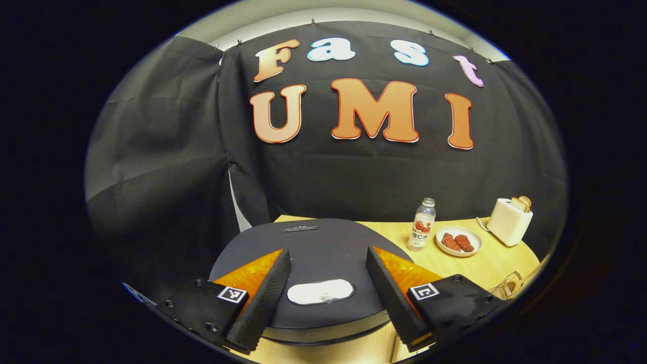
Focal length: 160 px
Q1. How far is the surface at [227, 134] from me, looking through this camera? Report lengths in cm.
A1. 76.4

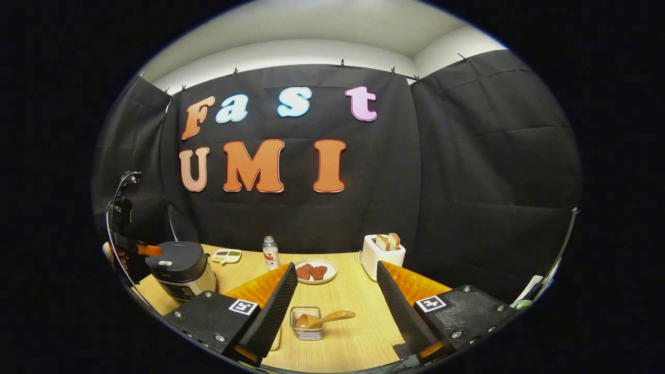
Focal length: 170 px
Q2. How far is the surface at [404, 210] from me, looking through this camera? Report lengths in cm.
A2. 89.3

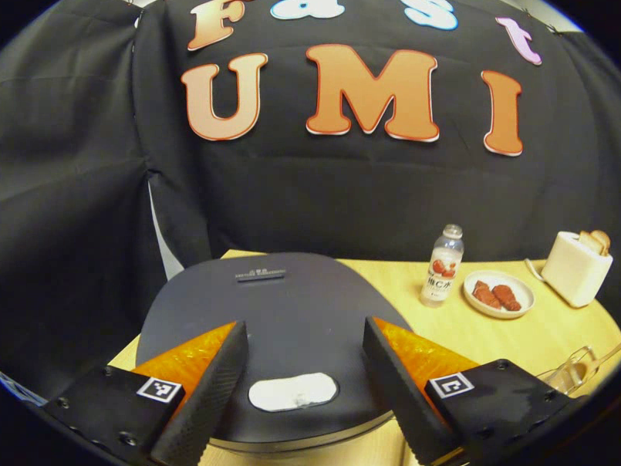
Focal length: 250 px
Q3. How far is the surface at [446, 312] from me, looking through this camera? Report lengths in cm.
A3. 41.3

